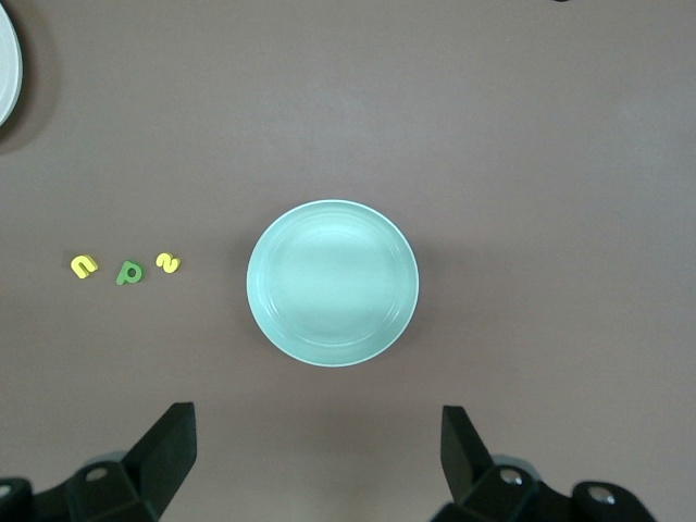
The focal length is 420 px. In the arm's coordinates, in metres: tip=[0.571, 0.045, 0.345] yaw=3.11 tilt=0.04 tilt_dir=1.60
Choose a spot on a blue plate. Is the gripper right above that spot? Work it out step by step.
Blue plate: pixel (332, 276)
Where the gripper would land: (338, 267)
Gap right in the picture ≈ -0.008 m
Gap up in the picture ≈ -0.011 m
Picture right, in the arm's axes = (cos(yaw), sin(yaw)) = (cos(3.11), sin(3.11)) = (-1.000, 0.032)
Picture up, in the arm's axes = (-sin(yaw), cos(yaw)) = (-0.032, -1.000)
Move = gap right * picture right + gap up * picture up = -0.008 * (-1.000, 0.032) + (-0.011) * (-0.032, -1.000) = (0.008, 0.011) m
Goal = tip + move = (0.571, 0.045) + (0.008, 0.011) = (0.579, 0.056) m
Length of the move = sqrt(0.008^2 + 0.011^2) = 0.014 m
Lined up (within 0.02 m)? 0.014 < 0.02, so yes
